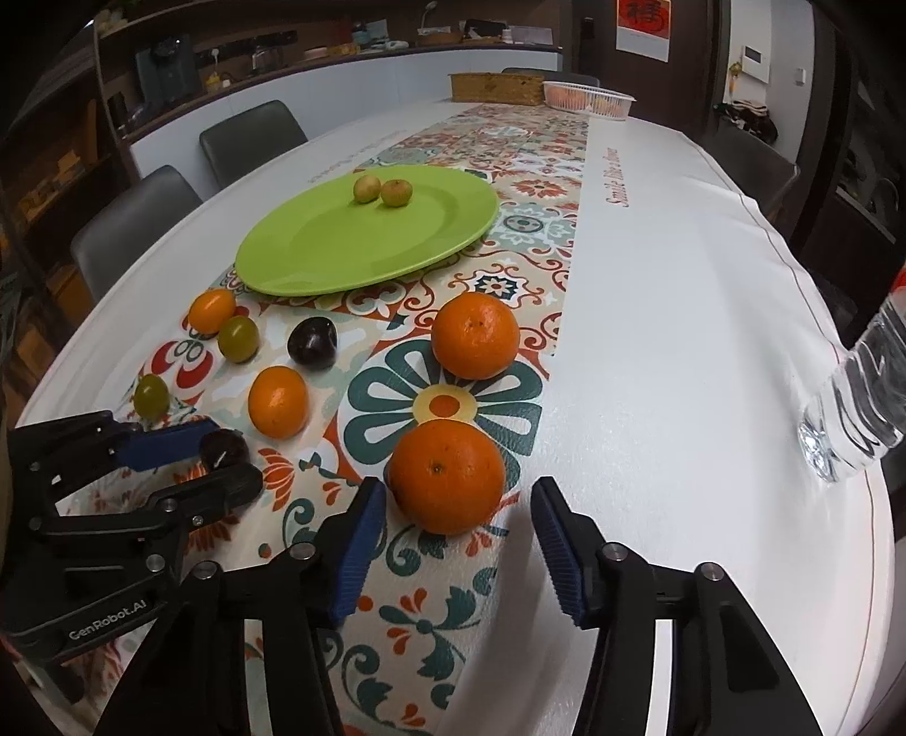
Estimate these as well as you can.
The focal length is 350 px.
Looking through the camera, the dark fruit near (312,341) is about 0.162 m away.
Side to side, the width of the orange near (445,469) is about 0.038 m.
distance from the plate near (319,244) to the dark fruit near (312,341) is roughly 0.132 m
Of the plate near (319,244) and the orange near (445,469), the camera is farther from the plate.
